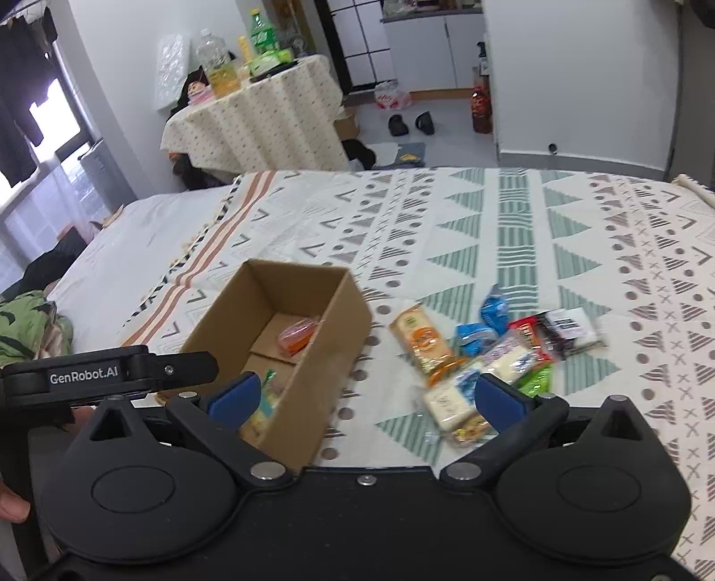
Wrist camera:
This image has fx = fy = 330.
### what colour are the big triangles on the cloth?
the big triangles are green.

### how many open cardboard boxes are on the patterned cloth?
just one

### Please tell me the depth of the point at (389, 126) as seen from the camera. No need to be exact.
It's roughly 78 inches from the lens.

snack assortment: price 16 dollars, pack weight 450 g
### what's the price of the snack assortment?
the snack assortment costs 16 dollars.

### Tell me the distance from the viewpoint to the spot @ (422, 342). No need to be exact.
It's 14 inches away.

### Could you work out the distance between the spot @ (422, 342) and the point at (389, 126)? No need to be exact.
I get 79 inches.

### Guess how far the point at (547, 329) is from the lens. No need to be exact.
That's 12 inches.

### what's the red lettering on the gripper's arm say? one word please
white

